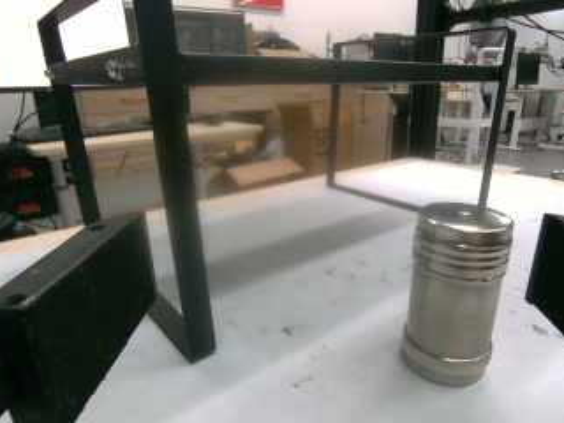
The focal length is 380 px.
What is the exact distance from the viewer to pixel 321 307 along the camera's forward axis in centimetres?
24.3

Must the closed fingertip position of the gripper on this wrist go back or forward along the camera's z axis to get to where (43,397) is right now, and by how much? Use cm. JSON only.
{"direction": "back", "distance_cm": 5.4}

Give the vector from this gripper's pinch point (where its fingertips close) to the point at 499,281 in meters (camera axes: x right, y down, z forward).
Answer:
(0.079, 0.023, 0.047)

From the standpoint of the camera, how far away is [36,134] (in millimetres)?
1276

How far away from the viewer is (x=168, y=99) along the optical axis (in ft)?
0.520

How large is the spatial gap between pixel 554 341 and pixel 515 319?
0.075 ft

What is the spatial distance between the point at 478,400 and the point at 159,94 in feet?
0.630

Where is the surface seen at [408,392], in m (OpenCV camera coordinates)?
(0.059, 0.084, 0.174)

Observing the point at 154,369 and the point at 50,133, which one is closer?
the point at 154,369

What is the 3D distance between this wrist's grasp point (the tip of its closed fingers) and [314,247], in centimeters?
22.1

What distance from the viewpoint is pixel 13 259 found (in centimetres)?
32.6

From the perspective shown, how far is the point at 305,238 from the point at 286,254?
3.8cm

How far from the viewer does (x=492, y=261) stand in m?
0.154

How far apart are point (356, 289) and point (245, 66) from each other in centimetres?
16.3

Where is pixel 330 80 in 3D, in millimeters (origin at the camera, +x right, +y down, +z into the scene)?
(28, -74, 214)

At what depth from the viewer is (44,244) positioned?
36.0 centimetres

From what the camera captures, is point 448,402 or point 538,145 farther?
point 538,145

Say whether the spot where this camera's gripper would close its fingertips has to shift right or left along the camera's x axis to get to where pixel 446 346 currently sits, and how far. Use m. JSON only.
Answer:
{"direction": "right", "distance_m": 0.060}

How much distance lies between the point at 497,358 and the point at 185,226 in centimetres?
17.2

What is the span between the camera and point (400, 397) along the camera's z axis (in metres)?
0.172

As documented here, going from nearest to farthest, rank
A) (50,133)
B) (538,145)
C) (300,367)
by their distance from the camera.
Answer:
(300,367) < (50,133) < (538,145)

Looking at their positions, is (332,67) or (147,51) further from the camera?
(332,67)

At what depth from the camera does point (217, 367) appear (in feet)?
0.639

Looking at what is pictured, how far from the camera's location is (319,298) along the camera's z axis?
0.831ft

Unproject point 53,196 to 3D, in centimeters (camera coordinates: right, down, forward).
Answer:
(-138.0, -9.1, 238.4)

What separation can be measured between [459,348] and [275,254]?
17.7 cm

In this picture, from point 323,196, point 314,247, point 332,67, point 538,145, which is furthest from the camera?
point 538,145
